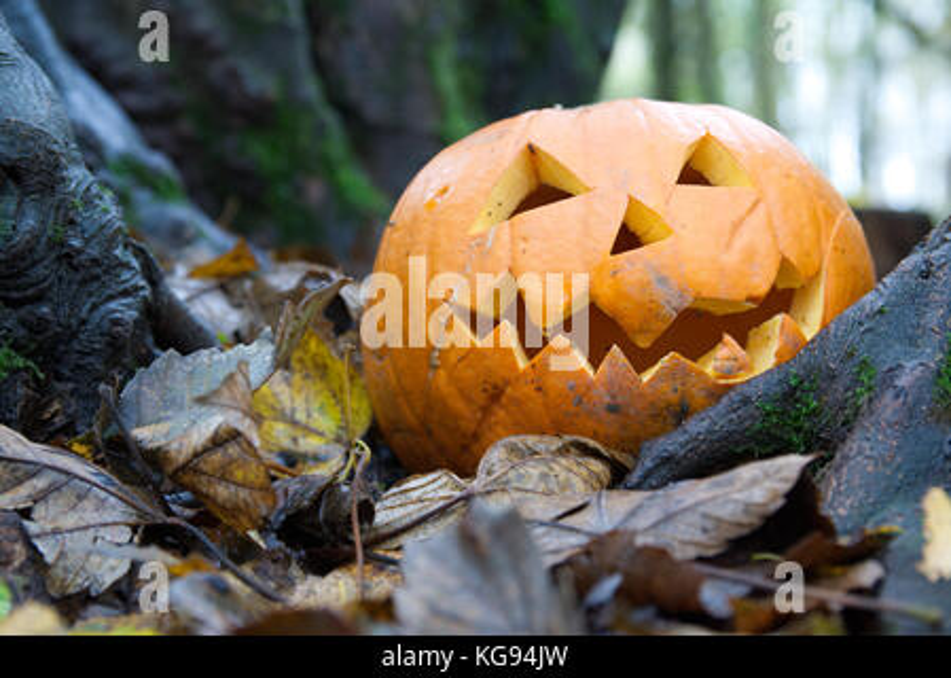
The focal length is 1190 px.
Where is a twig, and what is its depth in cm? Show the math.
Position in the image: (829, 596)
Endpoints: (693, 564), (941, 617)
Apparent span = √((941 − 693)² + (617 − 564)²) = 254 px
Actual span ≈ 9.0 cm
Distance from the camera = focal length × actual span ÷ apparent span = 1190 × 9.0 ÷ 254 = 42.2 cm
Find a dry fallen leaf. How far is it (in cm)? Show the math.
Position in the image: (680, 511)
Endpoints: (539, 541), (795, 484)
Apparent span = √((795 − 539)² + (541 − 484)²) = 262 px
Actual span ≈ 10.4 cm
Distance from the camera = focal length × actual span ÷ apparent span = 1190 × 10.4 ÷ 262 = 47.2 cm
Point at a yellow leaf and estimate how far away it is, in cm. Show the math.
Position in the image: (314, 407)
Endpoints: (312, 331), (314, 471)
Apparent span = √((314 − 312)² + (471 − 331)²) = 140 px
Actual span ≈ 7.6 cm
Distance from the camera = focal length × actual span ÷ apparent span = 1190 × 7.6 ÷ 140 = 64.6 cm
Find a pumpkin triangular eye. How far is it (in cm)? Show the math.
Position in the image: (528, 187)
Endpoints: (469, 229), (566, 166)
Apparent span = √((566 − 469)² + (229 − 166)²) = 116 px
Actual span ≈ 6.4 cm
Distance from the camera = focal length × actual span ÷ apparent span = 1190 × 6.4 ÷ 116 = 65.7 cm
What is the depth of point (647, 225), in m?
0.62
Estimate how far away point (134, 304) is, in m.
0.62
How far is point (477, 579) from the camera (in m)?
0.42
